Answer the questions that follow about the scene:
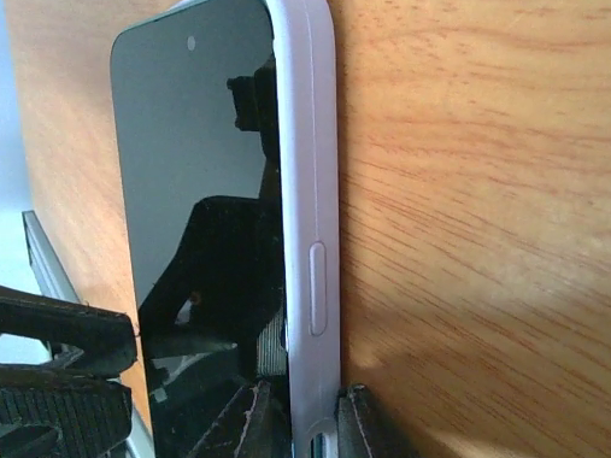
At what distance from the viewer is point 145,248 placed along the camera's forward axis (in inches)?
5.60

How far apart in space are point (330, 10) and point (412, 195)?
3.7 cm

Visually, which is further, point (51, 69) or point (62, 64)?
point (51, 69)

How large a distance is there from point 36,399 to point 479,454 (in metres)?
0.091

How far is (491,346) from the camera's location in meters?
0.068

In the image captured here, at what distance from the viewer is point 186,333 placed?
126 millimetres

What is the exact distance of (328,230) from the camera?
0.086 meters

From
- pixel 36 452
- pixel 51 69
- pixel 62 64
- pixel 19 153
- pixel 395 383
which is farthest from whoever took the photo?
pixel 19 153

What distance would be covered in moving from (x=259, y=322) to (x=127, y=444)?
25.5cm

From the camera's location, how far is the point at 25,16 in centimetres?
35.9

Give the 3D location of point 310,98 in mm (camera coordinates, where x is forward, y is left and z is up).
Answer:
(79, -1, 22)

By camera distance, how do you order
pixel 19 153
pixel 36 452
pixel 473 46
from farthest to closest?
pixel 19 153 → pixel 36 452 → pixel 473 46

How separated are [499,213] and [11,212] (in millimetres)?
647

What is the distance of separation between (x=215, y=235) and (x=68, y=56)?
0.711 feet

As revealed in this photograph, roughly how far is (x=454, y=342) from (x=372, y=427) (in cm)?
1.9

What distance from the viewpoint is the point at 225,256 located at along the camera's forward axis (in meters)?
0.102

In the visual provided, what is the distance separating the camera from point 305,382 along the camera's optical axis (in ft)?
0.290

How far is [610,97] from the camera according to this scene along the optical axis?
5.1 cm

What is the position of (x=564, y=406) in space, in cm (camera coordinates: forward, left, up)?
(6.0, -3.3, -2.3)

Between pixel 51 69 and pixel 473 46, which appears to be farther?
pixel 51 69

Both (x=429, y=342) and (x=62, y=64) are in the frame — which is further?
(x=62, y=64)

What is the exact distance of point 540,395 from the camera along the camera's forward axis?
0.206ft

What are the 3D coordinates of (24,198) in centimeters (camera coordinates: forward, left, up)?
(58.1, 34.8, 3.8)
